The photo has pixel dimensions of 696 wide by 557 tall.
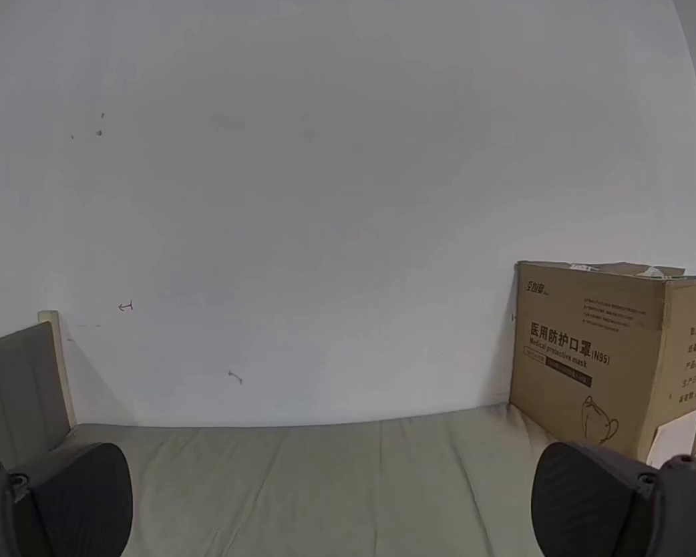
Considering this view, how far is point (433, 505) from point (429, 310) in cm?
61.1

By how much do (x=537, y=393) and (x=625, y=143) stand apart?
1.066 meters

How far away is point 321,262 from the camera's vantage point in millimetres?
1113

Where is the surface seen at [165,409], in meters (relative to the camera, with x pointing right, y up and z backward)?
(-0.573, -0.418, -1.070)

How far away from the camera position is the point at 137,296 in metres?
1.030

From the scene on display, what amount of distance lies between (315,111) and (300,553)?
112.2 centimetres

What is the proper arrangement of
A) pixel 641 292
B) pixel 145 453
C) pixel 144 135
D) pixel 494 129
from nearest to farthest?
pixel 641 292, pixel 145 453, pixel 144 135, pixel 494 129

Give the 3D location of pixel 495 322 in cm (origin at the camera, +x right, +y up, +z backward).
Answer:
(50.0, -14.9, -122.8)

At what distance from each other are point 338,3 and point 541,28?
2.579 ft

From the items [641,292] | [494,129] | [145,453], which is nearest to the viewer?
[641,292]

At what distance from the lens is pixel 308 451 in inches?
38.33

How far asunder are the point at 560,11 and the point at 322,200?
50.35 inches

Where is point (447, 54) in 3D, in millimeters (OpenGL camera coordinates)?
(340, 750, -1110)

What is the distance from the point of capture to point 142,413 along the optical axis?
1058 mm

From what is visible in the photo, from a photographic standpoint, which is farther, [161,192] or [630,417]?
[161,192]

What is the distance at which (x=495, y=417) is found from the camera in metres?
1.140

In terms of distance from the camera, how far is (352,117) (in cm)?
108.6

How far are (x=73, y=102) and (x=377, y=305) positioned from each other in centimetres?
119.3

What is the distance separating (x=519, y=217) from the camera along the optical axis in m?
1.198

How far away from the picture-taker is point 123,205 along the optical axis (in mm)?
998

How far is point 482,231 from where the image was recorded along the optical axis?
118.6cm
